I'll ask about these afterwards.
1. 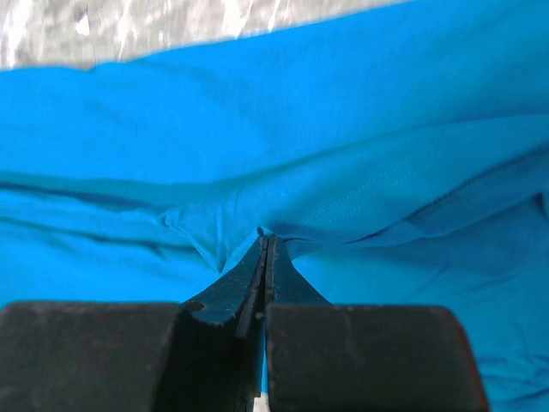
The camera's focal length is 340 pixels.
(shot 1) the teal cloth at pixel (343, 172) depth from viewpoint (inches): 6.8
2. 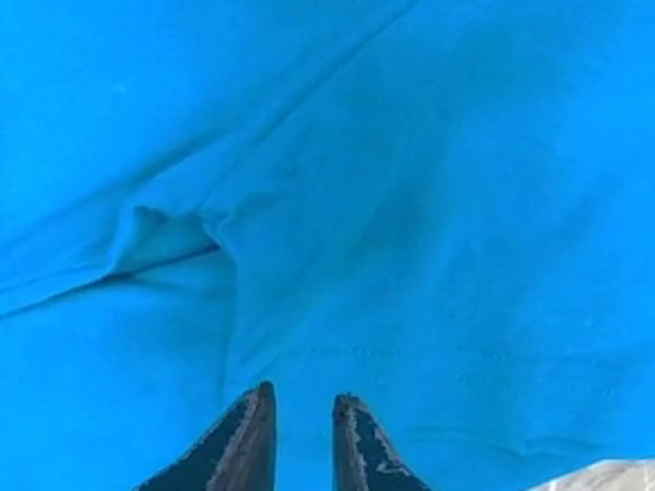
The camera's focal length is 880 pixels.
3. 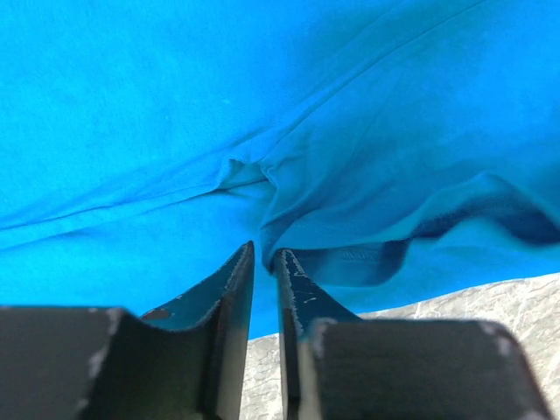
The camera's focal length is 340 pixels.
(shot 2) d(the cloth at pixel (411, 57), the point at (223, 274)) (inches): 2.6
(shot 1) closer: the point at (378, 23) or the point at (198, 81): point at (378, 23)
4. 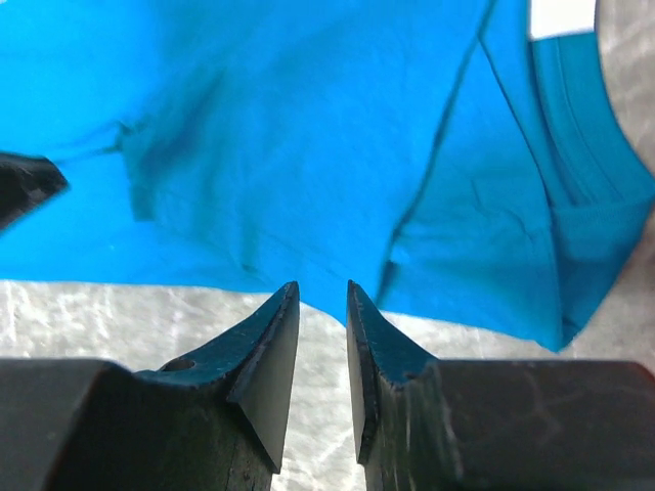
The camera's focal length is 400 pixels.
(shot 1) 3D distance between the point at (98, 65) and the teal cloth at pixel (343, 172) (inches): 6.2
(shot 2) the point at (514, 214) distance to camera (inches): 8.9
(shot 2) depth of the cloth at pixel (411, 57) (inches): 8.2
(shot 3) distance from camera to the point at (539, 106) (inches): 6.6
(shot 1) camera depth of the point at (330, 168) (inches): 6.9
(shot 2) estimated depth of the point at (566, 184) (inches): 9.0
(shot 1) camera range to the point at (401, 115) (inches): 6.6
